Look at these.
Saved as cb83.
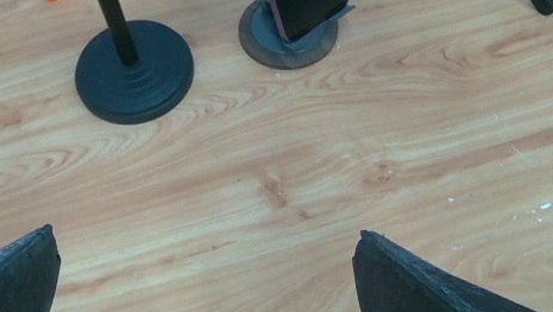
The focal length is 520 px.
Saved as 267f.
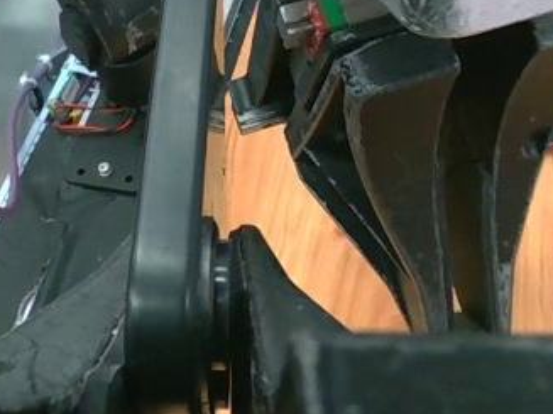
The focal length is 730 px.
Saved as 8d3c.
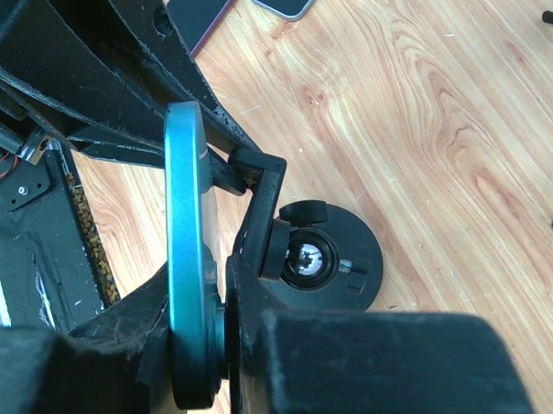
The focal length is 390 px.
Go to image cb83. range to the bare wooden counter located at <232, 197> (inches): 16.8
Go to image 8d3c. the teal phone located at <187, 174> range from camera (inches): 3.2
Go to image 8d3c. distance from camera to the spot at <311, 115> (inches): 15.8
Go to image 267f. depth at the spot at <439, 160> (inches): 6.6
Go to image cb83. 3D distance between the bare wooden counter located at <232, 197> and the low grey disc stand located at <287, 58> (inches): 5.6
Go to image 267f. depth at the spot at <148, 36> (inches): 19.6
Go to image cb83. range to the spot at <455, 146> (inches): 17.7
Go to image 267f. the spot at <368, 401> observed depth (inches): 1.3
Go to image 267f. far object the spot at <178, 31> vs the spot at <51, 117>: spot at <51, 117>
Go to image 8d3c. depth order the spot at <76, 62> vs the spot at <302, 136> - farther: spot at <302, 136>
